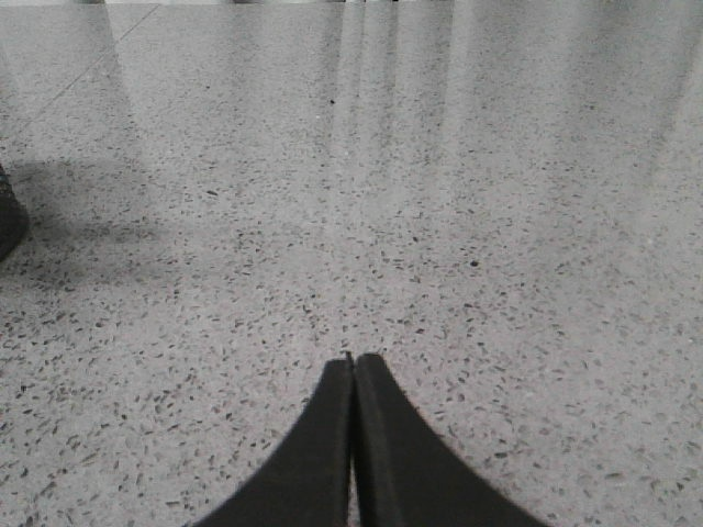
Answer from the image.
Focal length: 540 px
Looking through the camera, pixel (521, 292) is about 19.9 centimetres away.
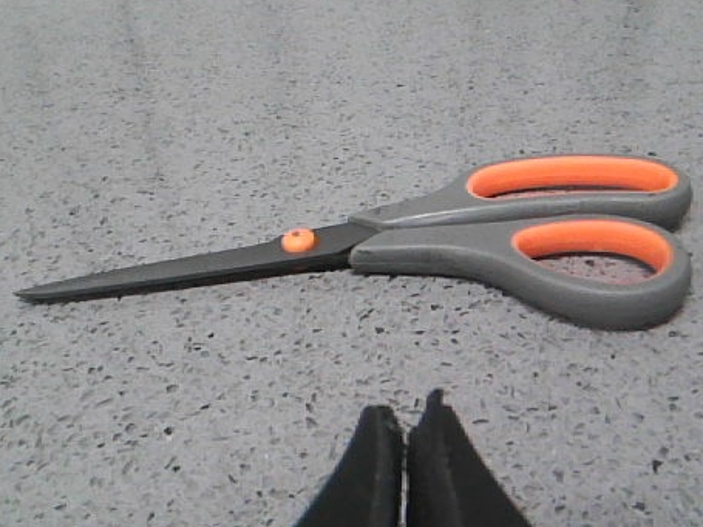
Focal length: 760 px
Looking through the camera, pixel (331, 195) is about 26.1 centimetres away.
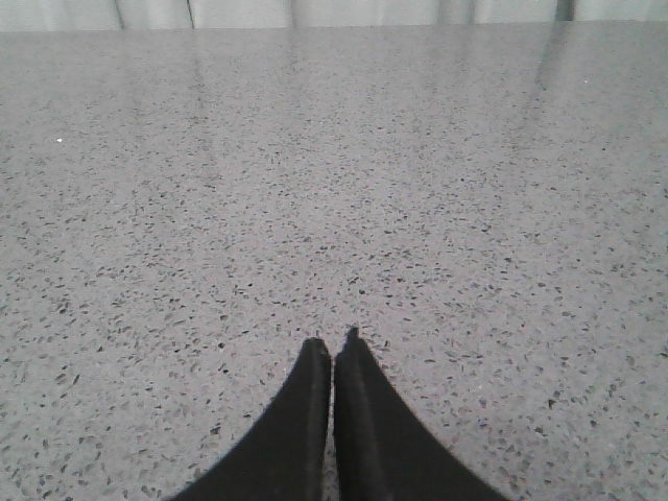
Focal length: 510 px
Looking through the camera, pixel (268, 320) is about 18.9 centimetres away.
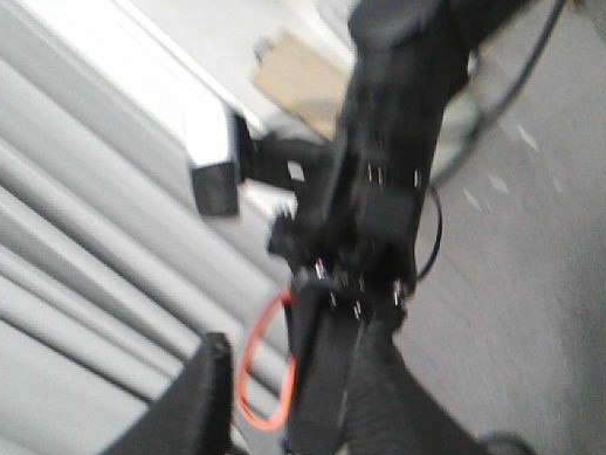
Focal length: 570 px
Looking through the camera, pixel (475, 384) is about 66.4 centimetres away.
